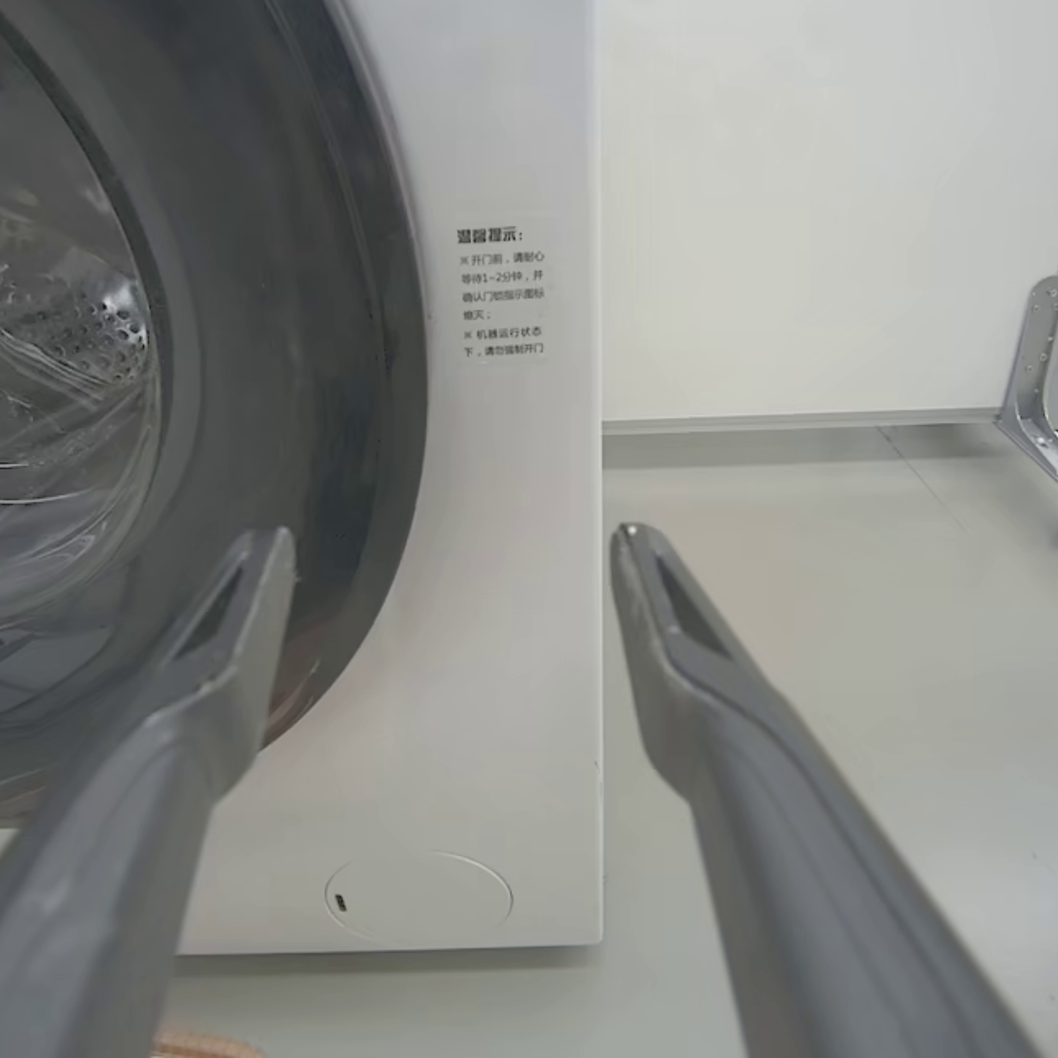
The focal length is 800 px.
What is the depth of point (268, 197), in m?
0.253
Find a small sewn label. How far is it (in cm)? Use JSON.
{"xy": [504, 264], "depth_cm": 28.0}
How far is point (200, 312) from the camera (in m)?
0.280
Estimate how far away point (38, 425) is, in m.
0.361
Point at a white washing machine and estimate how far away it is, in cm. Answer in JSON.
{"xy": [15, 235], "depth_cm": 31.5}
